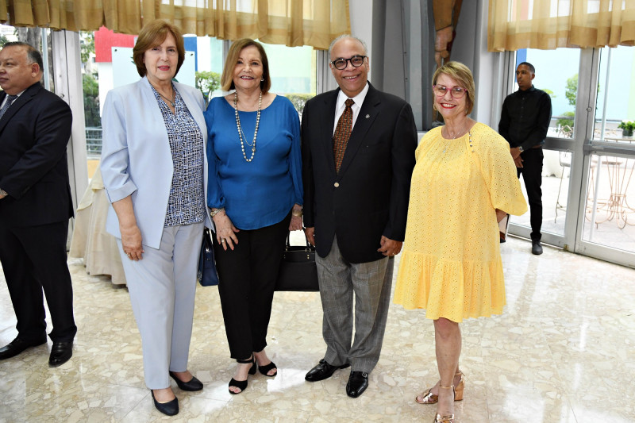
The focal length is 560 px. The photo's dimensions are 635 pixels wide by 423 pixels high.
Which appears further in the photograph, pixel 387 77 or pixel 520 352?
pixel 387 77

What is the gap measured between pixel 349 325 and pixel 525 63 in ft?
10.9

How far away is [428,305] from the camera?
2.12m

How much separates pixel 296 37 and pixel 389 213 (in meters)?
2.89

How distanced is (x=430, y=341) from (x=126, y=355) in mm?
1610

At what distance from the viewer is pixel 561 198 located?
5016 mm

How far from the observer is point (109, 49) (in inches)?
182

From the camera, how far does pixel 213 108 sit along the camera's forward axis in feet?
7.73

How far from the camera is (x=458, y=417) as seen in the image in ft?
7.65

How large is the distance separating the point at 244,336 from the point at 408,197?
95cm

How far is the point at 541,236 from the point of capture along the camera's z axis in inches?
200

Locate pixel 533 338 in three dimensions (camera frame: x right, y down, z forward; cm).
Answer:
(119, 70, 310)

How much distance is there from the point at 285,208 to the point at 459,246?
30.0 inches

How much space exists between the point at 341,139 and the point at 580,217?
3.30 m

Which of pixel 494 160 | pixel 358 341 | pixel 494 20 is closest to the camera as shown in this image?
pixel 494 160

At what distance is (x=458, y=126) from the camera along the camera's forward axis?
6.89 ft

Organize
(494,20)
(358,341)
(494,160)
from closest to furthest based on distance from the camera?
(494,160)
(358,341)
(494,20)

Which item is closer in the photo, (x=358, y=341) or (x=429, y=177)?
(x=429, y=177)

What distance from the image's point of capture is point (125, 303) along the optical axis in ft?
11.8

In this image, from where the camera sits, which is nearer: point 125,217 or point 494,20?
point 125,217

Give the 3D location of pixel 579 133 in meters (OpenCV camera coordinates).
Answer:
(2.19, -0.65, 4.69)

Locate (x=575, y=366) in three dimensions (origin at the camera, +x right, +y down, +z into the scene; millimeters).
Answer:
(1277, 767, 2781)

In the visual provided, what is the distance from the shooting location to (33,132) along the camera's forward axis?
2.61m
